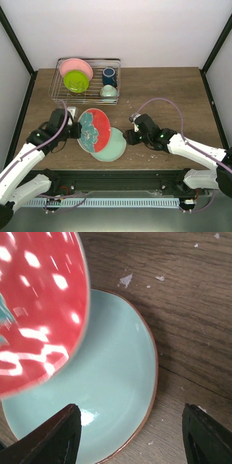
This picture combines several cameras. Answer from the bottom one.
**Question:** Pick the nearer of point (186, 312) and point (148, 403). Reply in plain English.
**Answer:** The nearer one is point (148, 403).

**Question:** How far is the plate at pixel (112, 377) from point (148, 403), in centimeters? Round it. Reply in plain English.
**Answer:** Looks like 5 cm.

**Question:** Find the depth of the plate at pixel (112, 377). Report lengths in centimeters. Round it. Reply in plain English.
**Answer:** Its depth is about 20 cm.

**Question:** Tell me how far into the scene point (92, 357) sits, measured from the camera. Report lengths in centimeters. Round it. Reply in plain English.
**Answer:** It's about 22 cm away.

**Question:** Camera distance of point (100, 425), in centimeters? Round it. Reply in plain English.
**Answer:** Point (100, 425) sits about 20 cm away.

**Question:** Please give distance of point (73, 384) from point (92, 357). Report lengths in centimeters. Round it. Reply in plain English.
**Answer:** Straight line: 4 cm.

